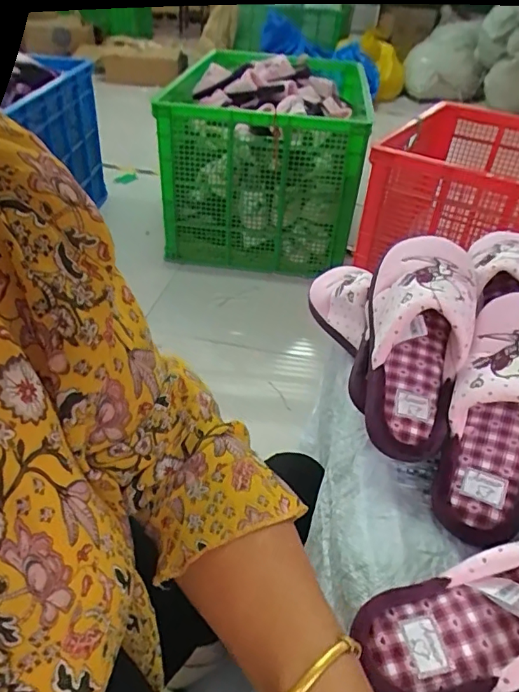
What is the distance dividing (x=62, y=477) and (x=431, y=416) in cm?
33.9

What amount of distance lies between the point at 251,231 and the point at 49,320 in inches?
56.21

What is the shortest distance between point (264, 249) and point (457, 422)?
1256 millimetres

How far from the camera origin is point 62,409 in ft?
0.815

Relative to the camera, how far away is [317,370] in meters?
1.374

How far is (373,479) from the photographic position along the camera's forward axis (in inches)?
18.84

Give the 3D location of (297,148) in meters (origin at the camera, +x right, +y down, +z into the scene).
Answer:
(0.109, -0.557, 1.420)

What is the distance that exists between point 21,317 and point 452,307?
363 millimetres

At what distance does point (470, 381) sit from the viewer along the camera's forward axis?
0.450m

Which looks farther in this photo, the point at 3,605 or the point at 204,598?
the point at 204,598

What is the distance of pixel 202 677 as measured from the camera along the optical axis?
78.4 cm

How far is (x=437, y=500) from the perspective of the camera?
17.17 inches

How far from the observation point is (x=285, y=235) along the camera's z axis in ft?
5.377

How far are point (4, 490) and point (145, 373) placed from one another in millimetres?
111

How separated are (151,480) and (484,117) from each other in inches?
68.56

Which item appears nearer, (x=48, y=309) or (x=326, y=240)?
(x=48, y=309)

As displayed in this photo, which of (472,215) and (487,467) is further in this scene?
(472,215)

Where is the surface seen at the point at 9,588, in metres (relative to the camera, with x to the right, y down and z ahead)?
(-0.102, 0.099, 0.205)

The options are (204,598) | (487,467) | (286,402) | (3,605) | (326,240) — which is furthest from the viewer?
(326,240)

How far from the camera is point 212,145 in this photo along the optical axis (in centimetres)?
144.9

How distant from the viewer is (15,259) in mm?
216

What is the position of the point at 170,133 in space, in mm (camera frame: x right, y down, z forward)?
(-253, -602, 1424)

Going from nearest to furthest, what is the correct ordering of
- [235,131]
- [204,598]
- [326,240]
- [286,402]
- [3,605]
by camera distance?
[3,605] → [204,598] → [286,402] → [235,131] → [326,240]
